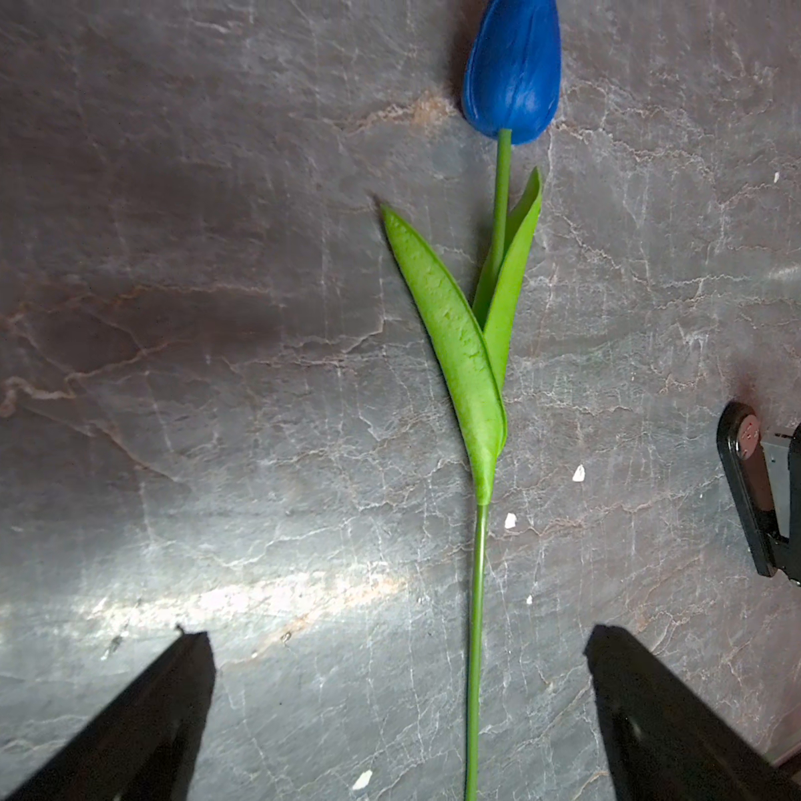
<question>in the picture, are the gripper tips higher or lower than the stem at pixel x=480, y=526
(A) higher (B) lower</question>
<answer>B</answer>
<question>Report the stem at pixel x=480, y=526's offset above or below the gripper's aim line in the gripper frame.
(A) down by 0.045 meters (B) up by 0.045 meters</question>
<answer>A</answer>
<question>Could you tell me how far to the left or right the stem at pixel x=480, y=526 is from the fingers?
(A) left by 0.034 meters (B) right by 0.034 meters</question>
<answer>B</answer>
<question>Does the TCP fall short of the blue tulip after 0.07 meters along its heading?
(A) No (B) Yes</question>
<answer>B</answer>
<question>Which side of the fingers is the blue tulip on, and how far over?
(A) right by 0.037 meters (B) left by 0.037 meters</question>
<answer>A</answer>
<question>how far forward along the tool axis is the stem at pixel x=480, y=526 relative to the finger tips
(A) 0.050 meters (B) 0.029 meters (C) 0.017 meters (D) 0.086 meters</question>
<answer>D</answer>
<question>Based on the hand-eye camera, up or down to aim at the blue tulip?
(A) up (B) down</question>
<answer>A</answer>
